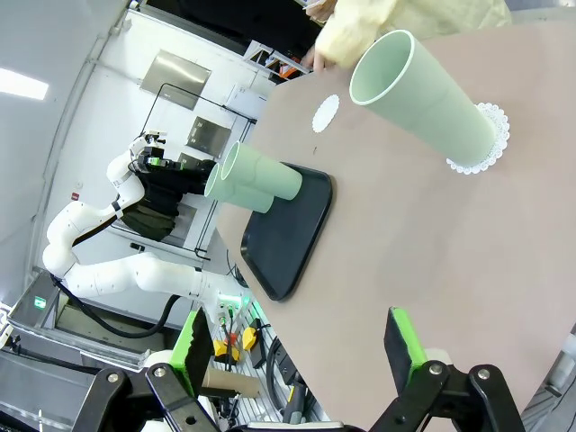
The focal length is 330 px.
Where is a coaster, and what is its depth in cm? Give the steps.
Location: (326, 113)
Edges: (314, 130), (337, 95)
Size in the image = √((337 − 314)² + (130 − 95)²) = 42 px
Actual size ≈ 9.6 cm
Depth = focal length × actual size / size in the image = 330 × 9.6 / 42 = 75.4 cm
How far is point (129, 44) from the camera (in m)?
3.41
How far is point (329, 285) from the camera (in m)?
0.50
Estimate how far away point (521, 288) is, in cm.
24.3
